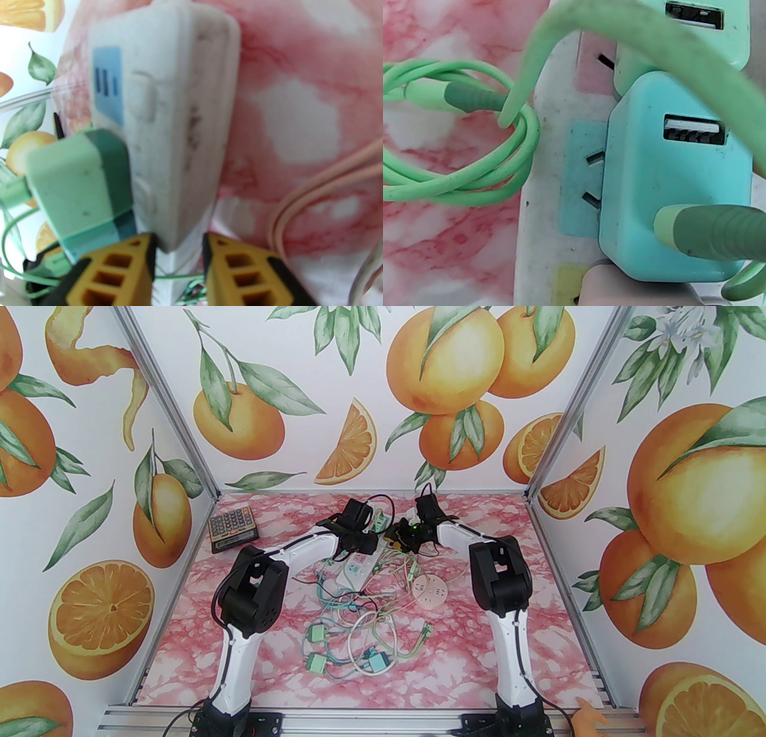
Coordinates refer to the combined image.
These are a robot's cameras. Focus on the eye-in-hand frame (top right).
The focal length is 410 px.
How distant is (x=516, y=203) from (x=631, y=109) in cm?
8.0

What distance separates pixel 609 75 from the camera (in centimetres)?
11.6

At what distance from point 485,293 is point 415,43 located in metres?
0.10

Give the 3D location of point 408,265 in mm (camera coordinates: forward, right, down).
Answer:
(147, -67, 45)

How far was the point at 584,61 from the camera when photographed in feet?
0.38

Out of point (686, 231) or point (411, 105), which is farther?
point (411, 105)

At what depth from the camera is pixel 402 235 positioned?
0.15 meters

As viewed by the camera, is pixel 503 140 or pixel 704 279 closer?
pixel 704 279

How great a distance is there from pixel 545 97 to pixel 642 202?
0.05m

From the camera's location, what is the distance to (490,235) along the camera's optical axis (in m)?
0.15

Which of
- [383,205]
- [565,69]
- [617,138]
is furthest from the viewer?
[383,205]

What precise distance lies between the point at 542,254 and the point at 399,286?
0.07 meters

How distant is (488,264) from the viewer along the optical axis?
146mm

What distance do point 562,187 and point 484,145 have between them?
0.05 m

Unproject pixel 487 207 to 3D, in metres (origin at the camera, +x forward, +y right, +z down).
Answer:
(0.149, -0.032, 0.020)

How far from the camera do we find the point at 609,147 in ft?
0.33

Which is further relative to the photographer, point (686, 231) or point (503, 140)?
point (503, 140)

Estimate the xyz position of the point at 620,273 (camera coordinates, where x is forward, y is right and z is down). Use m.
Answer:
(0.087, 0.010, 0.026)

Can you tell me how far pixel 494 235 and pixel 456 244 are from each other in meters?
0.02

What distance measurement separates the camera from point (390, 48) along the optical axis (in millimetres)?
156

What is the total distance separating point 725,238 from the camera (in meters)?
0.06

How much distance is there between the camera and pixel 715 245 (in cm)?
6.0

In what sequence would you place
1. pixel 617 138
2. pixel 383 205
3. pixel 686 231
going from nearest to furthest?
pixel 686 231
pixel 617 138
pixel 383 205
